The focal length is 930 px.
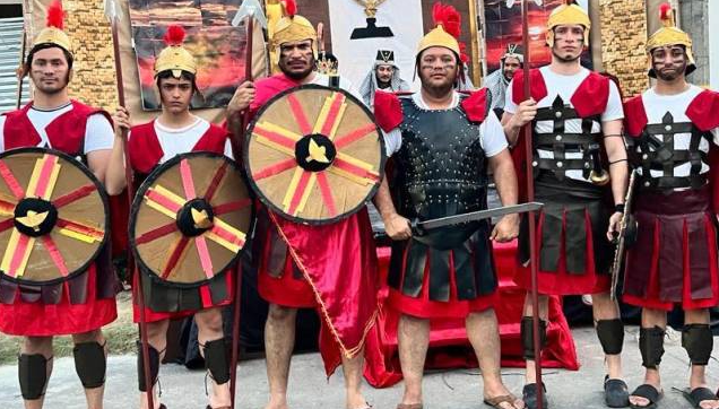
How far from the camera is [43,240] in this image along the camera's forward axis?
3.44 meters

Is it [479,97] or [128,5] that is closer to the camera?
[479,97]

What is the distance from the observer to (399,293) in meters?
3.88

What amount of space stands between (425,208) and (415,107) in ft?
1.40

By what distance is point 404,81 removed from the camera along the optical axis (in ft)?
23.0

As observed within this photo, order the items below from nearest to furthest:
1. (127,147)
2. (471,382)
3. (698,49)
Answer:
(127,147), (471,382), (698,49)

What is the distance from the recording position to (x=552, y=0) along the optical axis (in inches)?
258

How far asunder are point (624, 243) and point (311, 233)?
1280mm

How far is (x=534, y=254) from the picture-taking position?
12.4ft

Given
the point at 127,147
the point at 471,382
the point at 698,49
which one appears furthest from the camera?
the point at 698,49

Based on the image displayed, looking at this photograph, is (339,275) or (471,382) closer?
(339,275)

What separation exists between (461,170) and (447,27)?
61cm

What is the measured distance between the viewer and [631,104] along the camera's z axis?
12.7 ft

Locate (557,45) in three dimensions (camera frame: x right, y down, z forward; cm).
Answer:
(84, -67, 391)

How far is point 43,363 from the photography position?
3.65 meters

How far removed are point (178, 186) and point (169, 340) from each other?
5.50ft

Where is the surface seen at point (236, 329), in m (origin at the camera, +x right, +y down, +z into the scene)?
(-0.50, 0.51, 3.78)

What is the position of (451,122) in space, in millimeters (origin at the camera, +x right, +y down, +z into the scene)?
(382, -339, 3822)

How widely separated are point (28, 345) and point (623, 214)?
242 centimetres

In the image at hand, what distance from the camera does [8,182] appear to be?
11.1ft

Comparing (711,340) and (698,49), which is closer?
(711,340)

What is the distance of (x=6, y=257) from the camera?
3.41 m

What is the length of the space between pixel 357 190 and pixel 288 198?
0.90ft
